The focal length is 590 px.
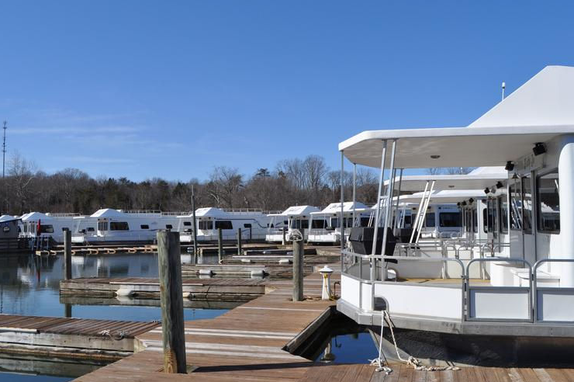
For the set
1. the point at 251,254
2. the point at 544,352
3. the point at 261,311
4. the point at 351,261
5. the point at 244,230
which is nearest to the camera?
the point at 544,352

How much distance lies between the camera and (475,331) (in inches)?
299

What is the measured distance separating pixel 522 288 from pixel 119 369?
211 inches

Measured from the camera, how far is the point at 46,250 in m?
45.3

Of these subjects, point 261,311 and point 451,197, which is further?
point 451,197

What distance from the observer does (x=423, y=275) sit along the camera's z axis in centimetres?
1184

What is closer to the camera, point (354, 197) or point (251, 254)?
point (354, 197)

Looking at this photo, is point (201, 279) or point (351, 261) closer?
point (351, 261)

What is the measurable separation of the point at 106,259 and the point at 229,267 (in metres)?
20.0

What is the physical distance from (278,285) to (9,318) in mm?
7145

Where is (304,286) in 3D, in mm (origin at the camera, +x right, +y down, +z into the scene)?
(496, 2726, 16810)

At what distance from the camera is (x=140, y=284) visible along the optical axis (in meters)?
19.2

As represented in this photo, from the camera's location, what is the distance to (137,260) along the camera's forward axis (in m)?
40.0

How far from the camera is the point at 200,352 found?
8.75m

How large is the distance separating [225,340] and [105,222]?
46764 mm

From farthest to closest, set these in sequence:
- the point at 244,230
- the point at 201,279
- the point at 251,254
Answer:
the point at 244,230, the point at 251,254, the point at 201,279

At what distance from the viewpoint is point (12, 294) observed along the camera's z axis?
2398 cm

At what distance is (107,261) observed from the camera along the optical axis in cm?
4000

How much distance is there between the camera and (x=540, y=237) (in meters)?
9.19

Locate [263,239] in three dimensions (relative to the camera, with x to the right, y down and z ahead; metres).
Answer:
(-2.29, 4.68, 56.85)

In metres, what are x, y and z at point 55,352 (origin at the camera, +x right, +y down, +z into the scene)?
(-4.41, 3.06, 11.25)

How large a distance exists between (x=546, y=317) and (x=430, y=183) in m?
8.08

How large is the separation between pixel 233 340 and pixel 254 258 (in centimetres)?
2121
